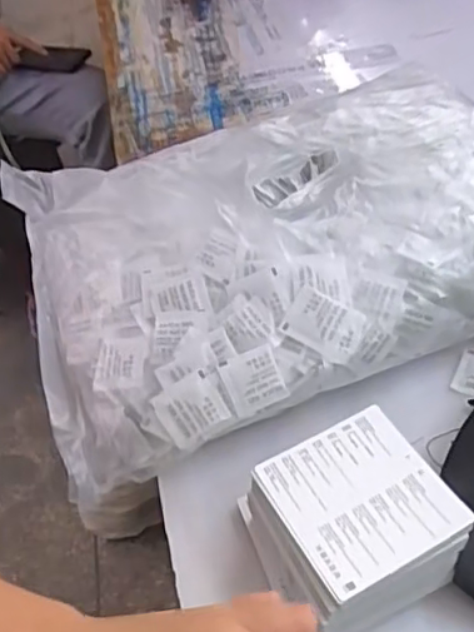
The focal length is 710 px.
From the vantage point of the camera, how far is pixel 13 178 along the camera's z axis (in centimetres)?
71.0

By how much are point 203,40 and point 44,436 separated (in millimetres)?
929

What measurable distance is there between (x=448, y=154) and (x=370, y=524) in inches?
13.58

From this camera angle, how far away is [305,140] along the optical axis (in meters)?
0.656

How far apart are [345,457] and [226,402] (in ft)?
0.327

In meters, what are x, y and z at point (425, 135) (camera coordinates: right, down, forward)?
(0.171, -0.161, 0.637)

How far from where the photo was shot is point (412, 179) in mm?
579

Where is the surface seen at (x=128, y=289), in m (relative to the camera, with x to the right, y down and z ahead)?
(-0.081, -0.019, 0.538)

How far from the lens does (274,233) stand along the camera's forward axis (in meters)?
0.528

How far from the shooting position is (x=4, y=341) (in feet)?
5.901

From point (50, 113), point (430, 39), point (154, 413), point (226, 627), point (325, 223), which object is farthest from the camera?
point (50, 113)

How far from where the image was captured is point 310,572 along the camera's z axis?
378mm

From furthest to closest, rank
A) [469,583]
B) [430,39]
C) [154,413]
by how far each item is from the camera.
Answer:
1. [430,39]
2. [154,413]
3. [469,583]

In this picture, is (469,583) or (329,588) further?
(469,583)

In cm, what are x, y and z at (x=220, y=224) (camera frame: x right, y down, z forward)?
(-1.2, -6.9, 54.5)

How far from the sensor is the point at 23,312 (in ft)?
5.940

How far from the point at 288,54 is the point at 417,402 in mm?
643

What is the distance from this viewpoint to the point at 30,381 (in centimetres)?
169.6

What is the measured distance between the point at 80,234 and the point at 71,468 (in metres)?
0.215

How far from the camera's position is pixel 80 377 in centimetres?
53.6

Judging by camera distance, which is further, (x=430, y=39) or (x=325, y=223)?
(x=430, y=39)

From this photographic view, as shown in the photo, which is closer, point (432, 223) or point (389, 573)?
point (389, 573)

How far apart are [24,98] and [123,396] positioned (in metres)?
1.118
